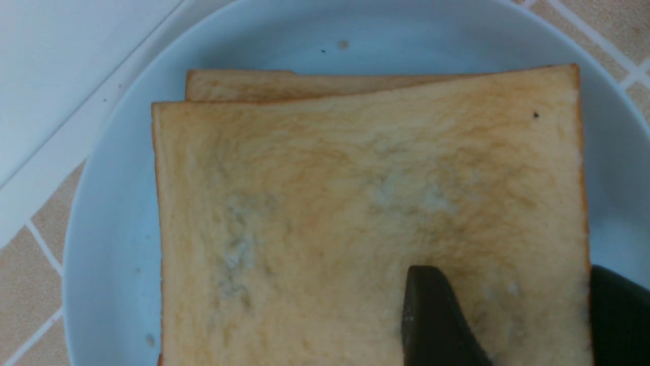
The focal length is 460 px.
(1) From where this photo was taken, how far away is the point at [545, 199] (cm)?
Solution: 11.2
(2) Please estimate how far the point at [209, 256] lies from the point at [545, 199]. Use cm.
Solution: 8.7
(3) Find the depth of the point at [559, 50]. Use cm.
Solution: 12.8
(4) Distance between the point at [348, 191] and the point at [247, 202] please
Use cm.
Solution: 2.7
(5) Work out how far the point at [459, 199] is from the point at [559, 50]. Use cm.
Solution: 5.3
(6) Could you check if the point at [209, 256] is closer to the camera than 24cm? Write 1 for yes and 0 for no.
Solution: 1
